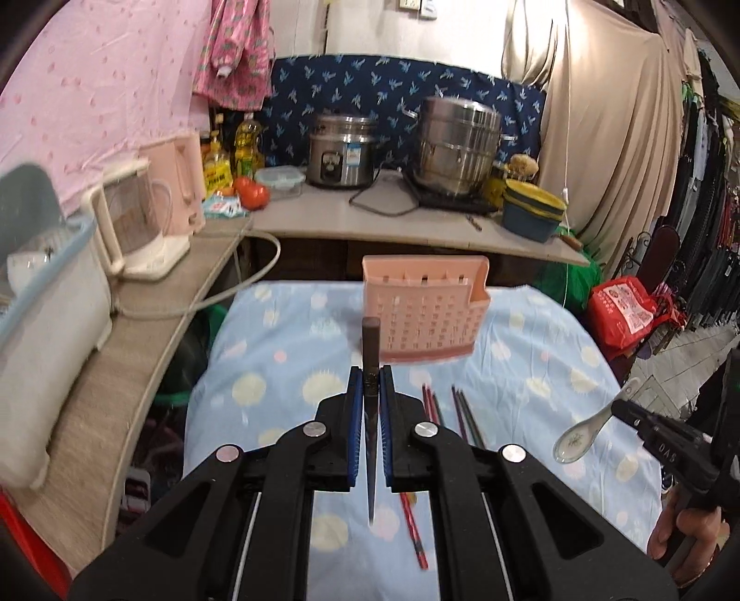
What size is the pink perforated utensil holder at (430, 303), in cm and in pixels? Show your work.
Physical size ≈ 16.0 cm
Opposite edges: (425, 256), (428, 361)
Size in pixels = sqrt((428 - 425)^2 + (361 - 256)^2) = 105 px
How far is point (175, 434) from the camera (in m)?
0.44
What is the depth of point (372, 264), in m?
0.39
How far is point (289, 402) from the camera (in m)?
0.35
